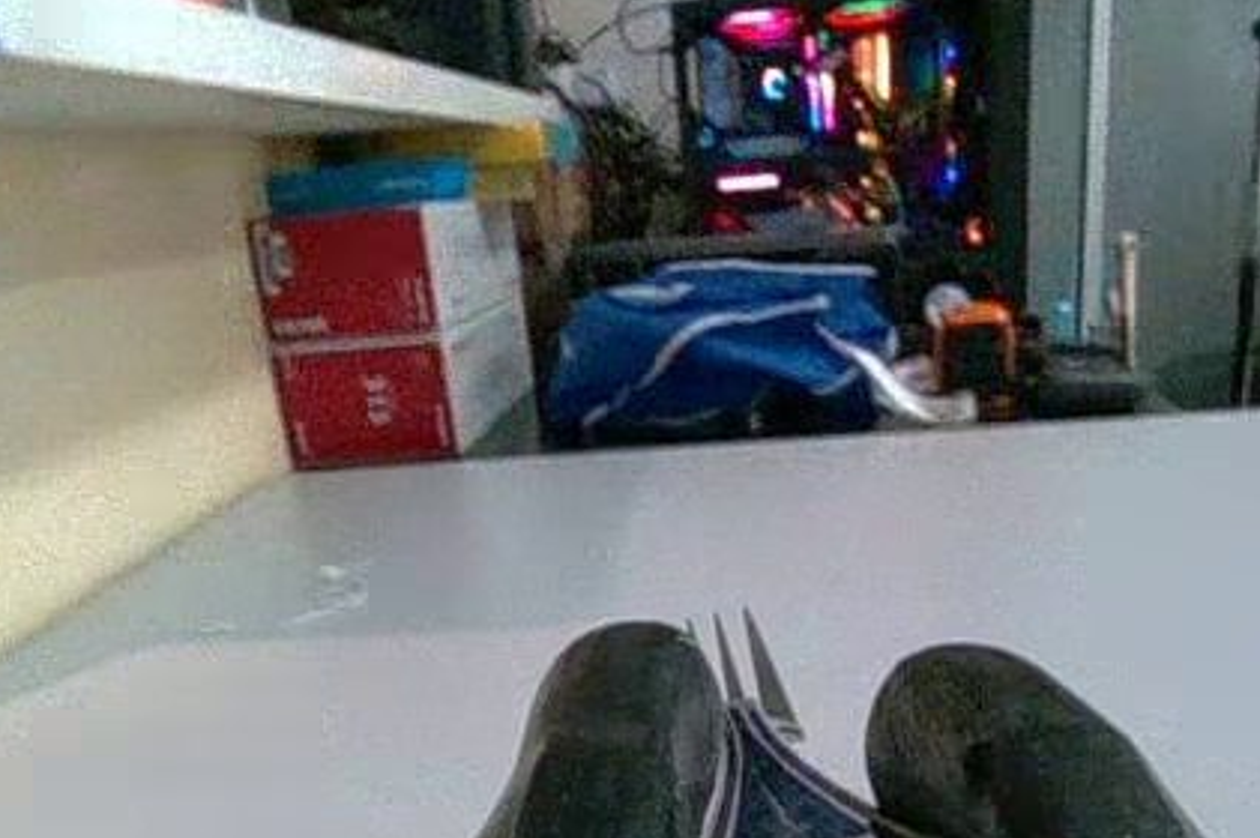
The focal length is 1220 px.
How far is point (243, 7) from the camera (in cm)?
66.5
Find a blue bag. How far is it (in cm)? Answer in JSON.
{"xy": [713, 345], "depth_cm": 97.9}
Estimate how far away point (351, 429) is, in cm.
99.8
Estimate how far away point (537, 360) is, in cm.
128.6
